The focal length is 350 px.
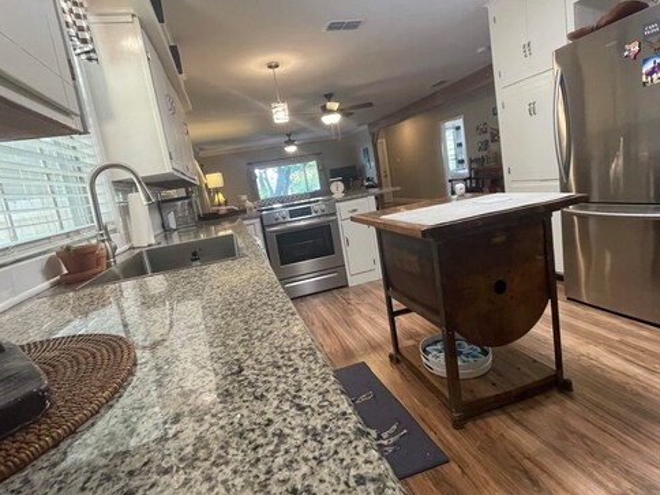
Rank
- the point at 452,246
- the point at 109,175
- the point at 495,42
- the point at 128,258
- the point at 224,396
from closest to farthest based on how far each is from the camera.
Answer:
the point at 224,396 < the point at 452,246 < the point at 128,258 < the point at 109,175 < the point at 495,42

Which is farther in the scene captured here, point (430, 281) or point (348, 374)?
point (348, 374)

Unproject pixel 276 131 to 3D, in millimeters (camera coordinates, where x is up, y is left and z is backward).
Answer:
(2636, 1234, -7798)

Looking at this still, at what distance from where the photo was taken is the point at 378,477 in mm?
299

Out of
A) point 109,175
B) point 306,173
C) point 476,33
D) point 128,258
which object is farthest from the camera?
point 306,173

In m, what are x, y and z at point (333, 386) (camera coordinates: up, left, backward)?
(-0.17, 0.00, -0.44)

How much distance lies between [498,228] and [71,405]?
1.40 metres

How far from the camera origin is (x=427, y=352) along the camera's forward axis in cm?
186

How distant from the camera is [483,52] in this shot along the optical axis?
4267mm

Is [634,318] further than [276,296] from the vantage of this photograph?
Yes

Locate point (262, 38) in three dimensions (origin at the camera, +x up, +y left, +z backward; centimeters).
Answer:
(183, 60, -297)

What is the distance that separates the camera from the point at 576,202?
4.46 ft

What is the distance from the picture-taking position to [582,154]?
7.27 ft

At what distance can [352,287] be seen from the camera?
3.73 m

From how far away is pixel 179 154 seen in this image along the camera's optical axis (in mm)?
2555

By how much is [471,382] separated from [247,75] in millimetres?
3700

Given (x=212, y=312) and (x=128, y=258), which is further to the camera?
(x=128, y=258)

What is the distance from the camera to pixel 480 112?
667 cm

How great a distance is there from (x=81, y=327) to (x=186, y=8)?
2.47 m

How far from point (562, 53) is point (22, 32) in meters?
2.70

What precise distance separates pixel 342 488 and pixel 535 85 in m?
3.22

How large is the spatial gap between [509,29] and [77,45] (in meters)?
3.03

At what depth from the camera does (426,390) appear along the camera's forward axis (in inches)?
70.9
